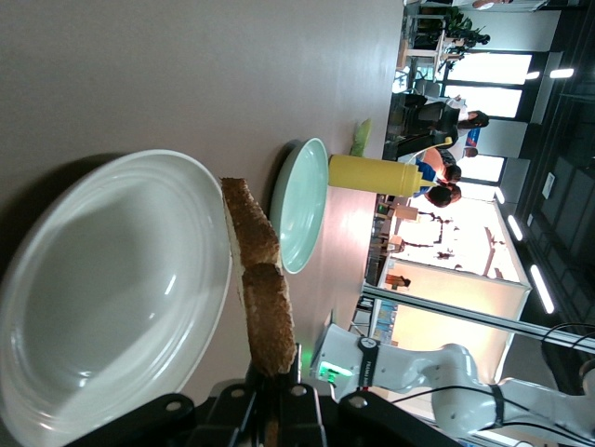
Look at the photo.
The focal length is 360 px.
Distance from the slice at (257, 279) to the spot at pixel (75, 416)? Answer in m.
0.174 meters.
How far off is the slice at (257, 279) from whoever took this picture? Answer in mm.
139 millimeters.
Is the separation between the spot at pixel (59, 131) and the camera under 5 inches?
Nope.
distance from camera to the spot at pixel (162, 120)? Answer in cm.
26.2 centimeters.
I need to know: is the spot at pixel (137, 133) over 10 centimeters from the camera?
Yep.
